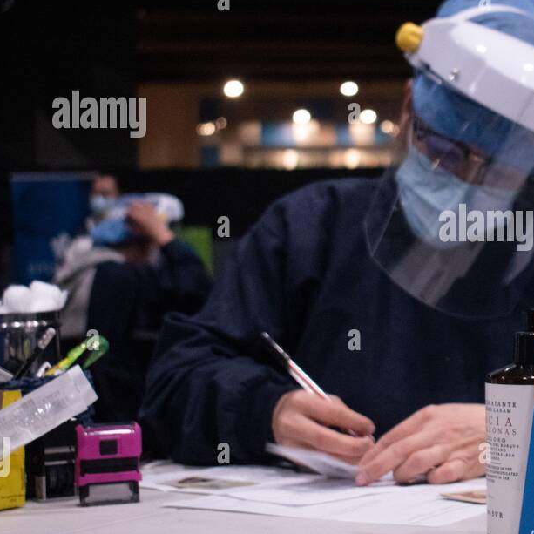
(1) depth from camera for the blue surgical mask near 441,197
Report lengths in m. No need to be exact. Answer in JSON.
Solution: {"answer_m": 1.7}
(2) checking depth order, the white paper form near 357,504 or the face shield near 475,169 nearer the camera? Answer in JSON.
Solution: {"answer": "white paper form"}
